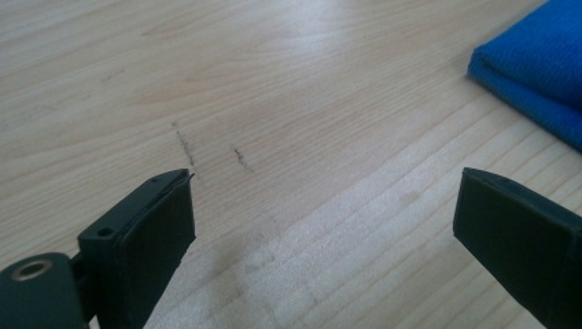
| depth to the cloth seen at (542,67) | 13.7 centimetres |
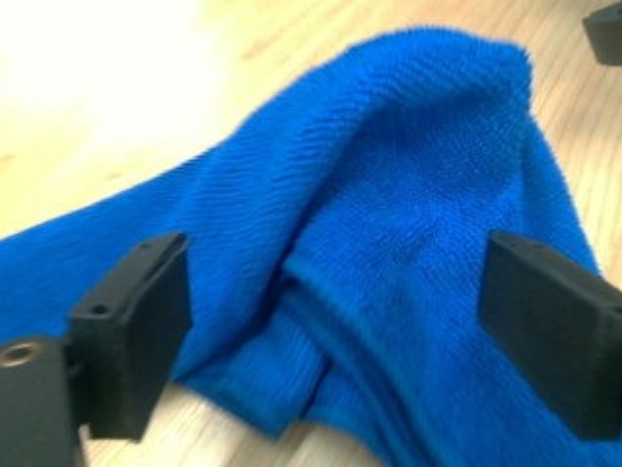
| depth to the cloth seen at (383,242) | 13.7 centimetres |
